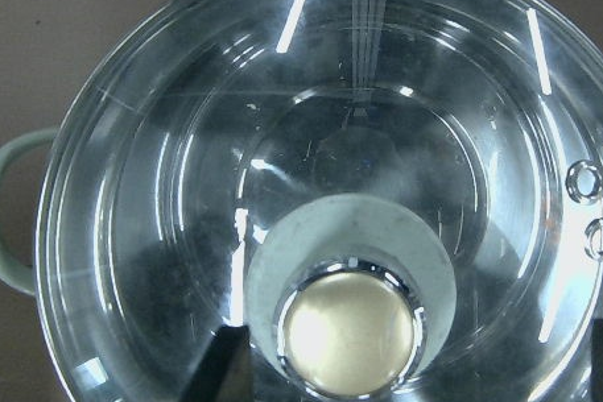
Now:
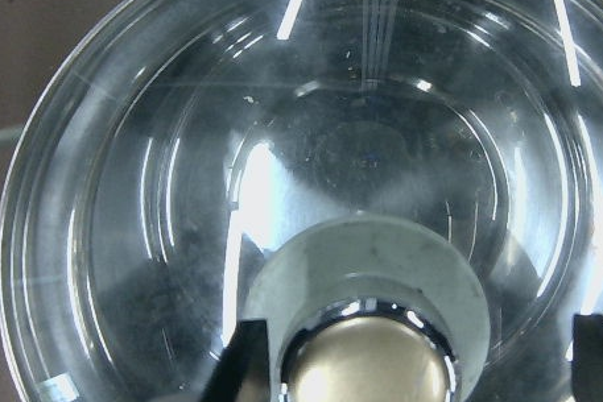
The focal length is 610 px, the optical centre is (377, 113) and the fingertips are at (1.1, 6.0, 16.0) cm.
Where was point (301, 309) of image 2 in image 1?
[294, 271]
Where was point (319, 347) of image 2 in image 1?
[308, 297]
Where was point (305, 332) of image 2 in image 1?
[296, 286]
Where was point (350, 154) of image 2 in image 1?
[343, 155]
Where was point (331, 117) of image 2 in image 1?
[326, 122]
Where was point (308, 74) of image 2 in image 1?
[304, 83]
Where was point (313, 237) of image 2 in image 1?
[304, 212]
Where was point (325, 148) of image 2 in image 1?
[320, 150]
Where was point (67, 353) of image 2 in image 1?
[98, 337]
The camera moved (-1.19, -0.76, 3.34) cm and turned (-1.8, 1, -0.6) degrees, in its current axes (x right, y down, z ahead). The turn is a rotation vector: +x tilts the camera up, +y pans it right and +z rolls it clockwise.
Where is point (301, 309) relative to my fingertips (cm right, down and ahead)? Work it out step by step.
In image 1: (294, 271)
Lens distortion: small
Corrected for the turn = (294, 271) rotated by (1.8, -1, 0.6) degrees = (282, 250)
Disparity in y = 250 - 309 = -59 px
Pixels from centre = 250 - 113 = 137 px
Depth = (focal length · move down - pixels from centre · move ahead) / disparity = (610 · (-0.76) - 137 · 3.34) / (-59) = (-463.6 - 457.58) / (-59) = -921.18 / (-59) = 15.6 cm
Right of the camera = (x - centre x) · depth / focal length = (301 - 377) · 15.6 / 610 = -1.9 cm
Down from the camera = (y - centre y) · depth / focal length = (309 - 113) · 15.6 / 610 = 5.0 cm
From the fingertips = (right, down, depth) - fingertips = (-1.9, 5.0, 15.6) - (1.1, 6.0, 16.0) = (-3.0, -1.0, -0.4) cm
Is that point where the fingertips would close? maybe
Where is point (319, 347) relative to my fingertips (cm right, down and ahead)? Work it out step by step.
In image 1: (308, 297)
Lens distortion: small
Corrected for the turn = (308, 297) rotated by (1.8, -1, 0.6) degrees = (296, 276)
Disparity in y = 276 - 347 = -71 px
Pixels from centre = 276 - 113 = 163 px
Depth = (focal length · move down - pixels from centre · move ahead) / disparity = (610 · (-0.76) - 163 · 3.34) / (-71) = (-463.6 - 544.42) / (-71) = -1008.02 / (-71) = 14.2 cm
Right of the camera = (x - centre x) · depth / focal length = (319 - 377) · 14.2 / 610 = -1.4 cm
Down from the camera = (y - centre y) · depth / focal length = (347 - 113) · 14.2 / 610 = 5.4 cm
From the fingertips = (right, down, depth) - fingertips = (-1.4, 5.4, 14.2) - (1.1, 6.0, 16.0) = (-2.5, -0.6, -1.8) cm
Is that point where the fingertips would close? maybe
